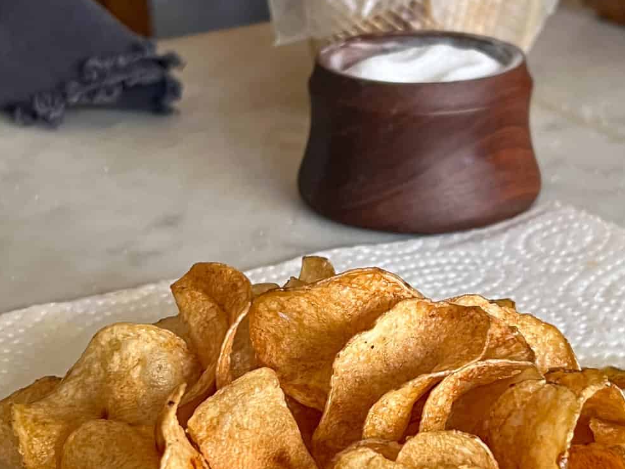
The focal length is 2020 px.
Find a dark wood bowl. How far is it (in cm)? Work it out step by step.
Pixel: (419, 141)
Edge pixels: (307, 141), (530, 143)
Size in the image = √((530 - 307)² + (143 - 141)²) = 223 px
Actual size ≈ 7.5 cm
Depth = focal length × actual size / size in the image = 2020 × 7.5 / 223 = 67.9 cm
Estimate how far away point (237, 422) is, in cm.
49.7
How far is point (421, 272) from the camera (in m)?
0.656
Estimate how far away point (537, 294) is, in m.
0.644
